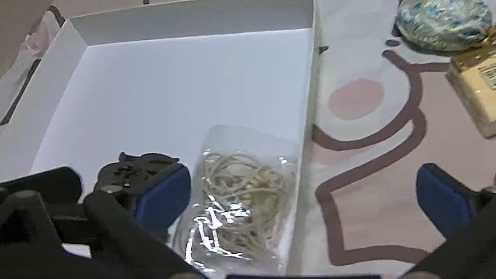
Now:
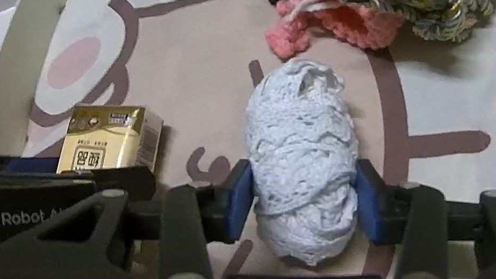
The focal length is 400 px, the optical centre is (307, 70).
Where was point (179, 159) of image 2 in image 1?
[486, 177]
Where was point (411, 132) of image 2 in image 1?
out of view
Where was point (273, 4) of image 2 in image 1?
out of view
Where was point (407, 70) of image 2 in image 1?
out of view
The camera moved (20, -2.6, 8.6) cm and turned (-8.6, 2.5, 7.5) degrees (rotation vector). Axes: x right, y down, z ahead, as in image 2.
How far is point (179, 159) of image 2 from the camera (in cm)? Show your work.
In image 1: (486, 177)
Lens distortion: too large to triangulate
Depth by eye ~ 20.3 cm
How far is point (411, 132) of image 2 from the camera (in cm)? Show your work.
In image 1: out of view, so can't triangulate
Depth by eye ~ 18.3 cm
